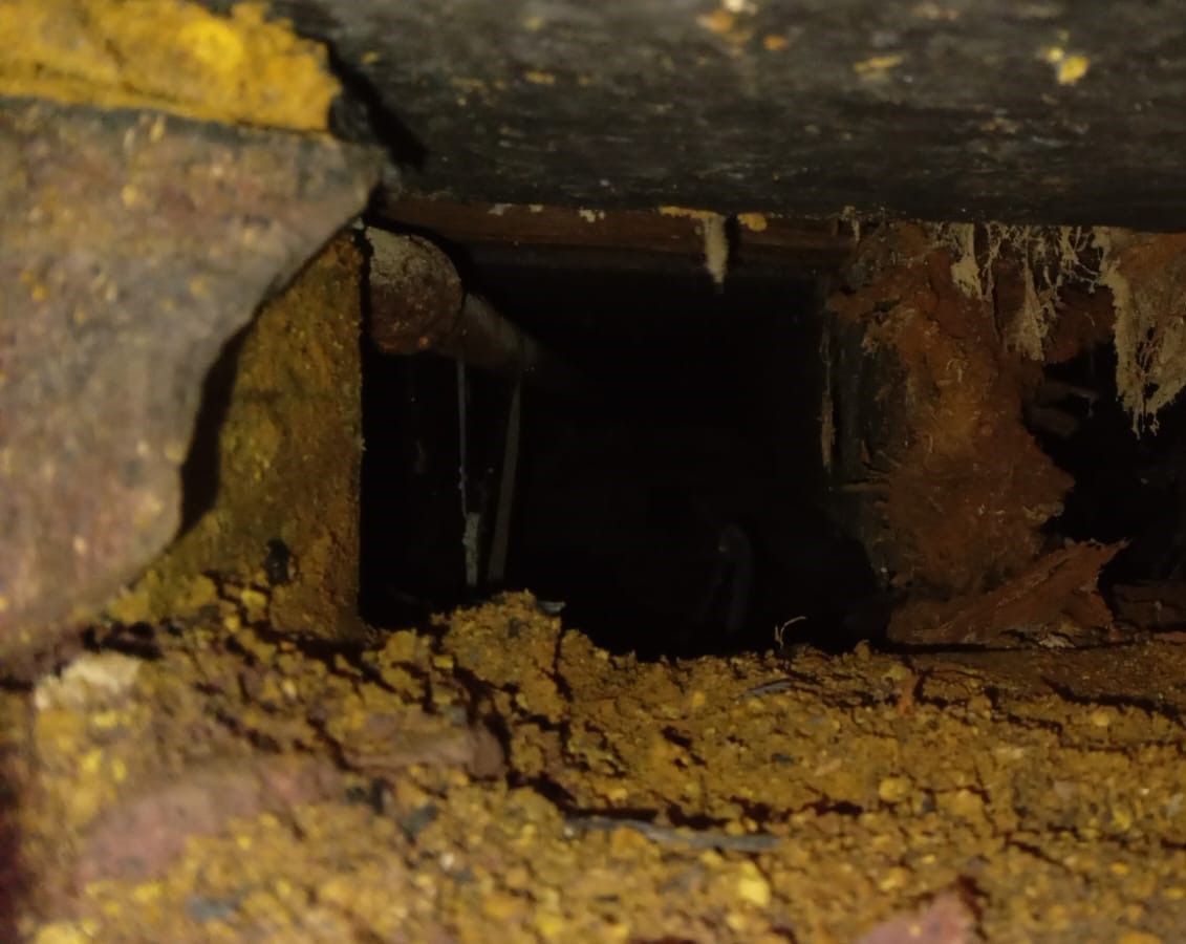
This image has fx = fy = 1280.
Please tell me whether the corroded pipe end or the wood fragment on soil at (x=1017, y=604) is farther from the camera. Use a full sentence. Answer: Between the corroded pipe end and the wood fragment on soil at (x=1017, y=604), the more distant from the lens is the wood fragment on soil.
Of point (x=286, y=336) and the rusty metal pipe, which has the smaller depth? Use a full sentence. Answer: In this photo, of point (x=286, y=336) and the rusty metal pipe, the one closer to the camera is point (x=286, y=336).
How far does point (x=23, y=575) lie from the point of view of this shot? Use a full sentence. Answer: The depth of point (x=23, y=575) is 277 millimeters.
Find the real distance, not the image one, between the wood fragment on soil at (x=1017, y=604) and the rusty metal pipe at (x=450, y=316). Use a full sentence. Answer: The wood fragment on soil at (x=1017, y=604) and the rusty metal pipe at (x=450, y=316) are 239 millimeters apart.
